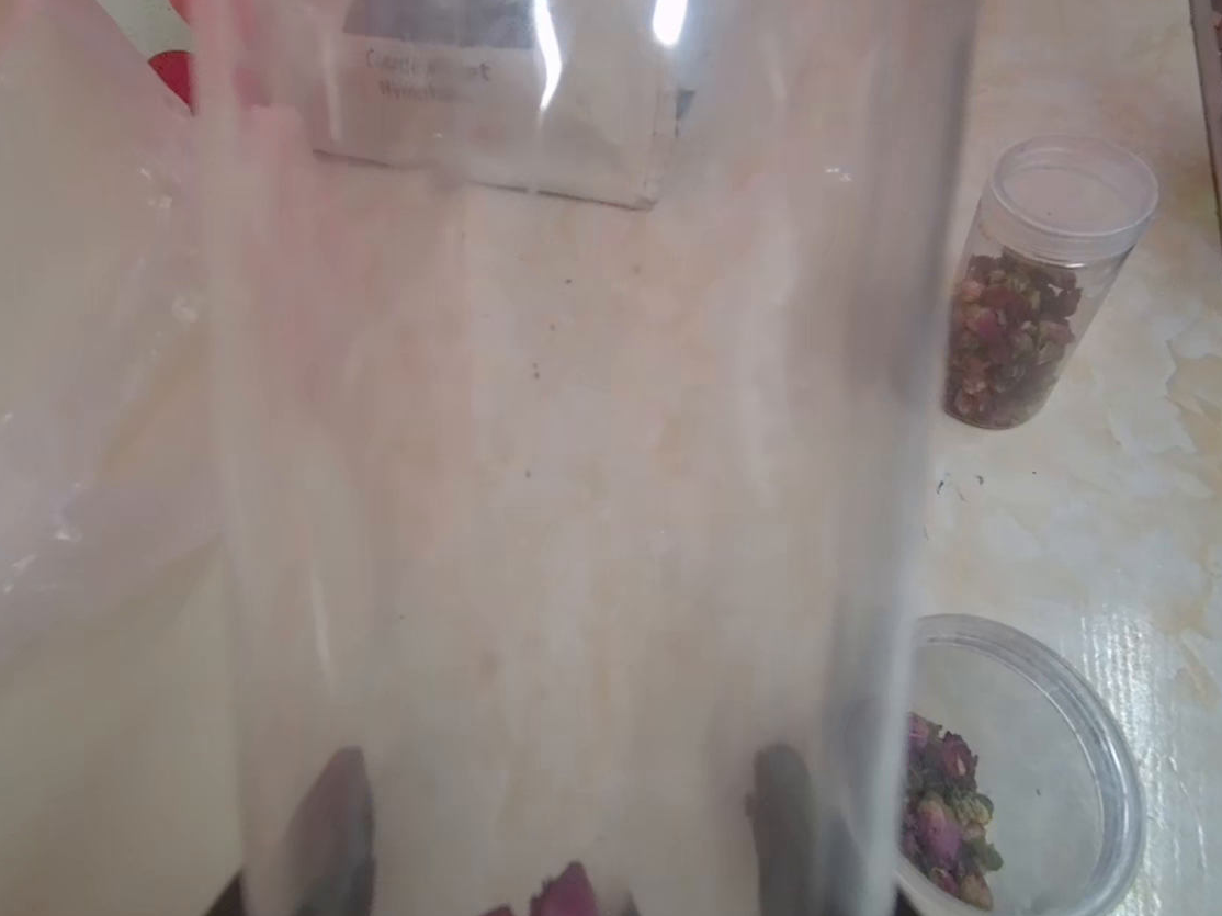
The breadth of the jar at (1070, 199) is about 2.2 inches.
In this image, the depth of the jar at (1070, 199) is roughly 10.8 inches.
